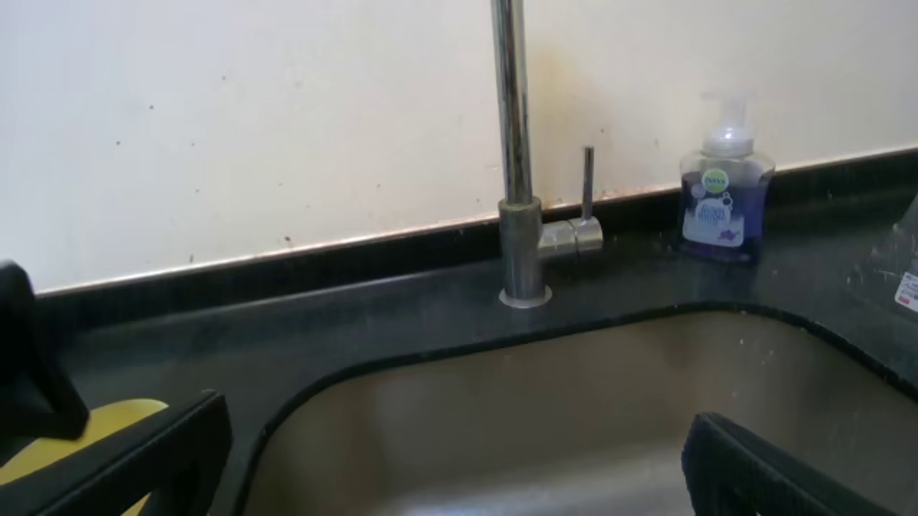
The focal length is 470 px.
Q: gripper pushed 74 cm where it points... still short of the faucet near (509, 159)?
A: no
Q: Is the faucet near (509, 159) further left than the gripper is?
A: no
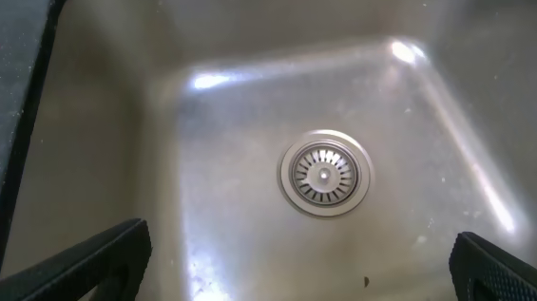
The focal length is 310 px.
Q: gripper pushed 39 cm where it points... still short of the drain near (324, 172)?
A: no
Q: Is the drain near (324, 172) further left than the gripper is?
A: no
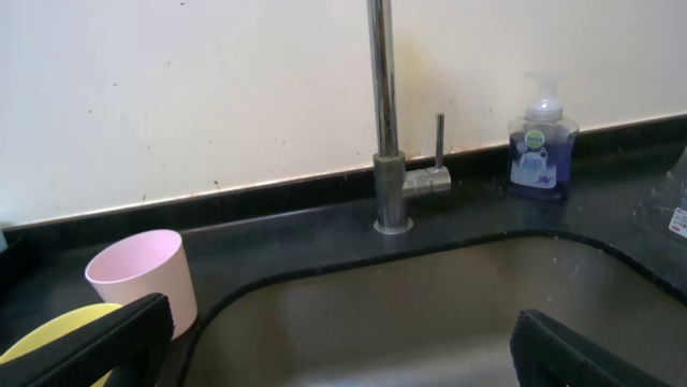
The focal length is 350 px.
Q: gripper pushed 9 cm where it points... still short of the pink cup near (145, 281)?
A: yes
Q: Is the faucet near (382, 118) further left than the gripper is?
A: no
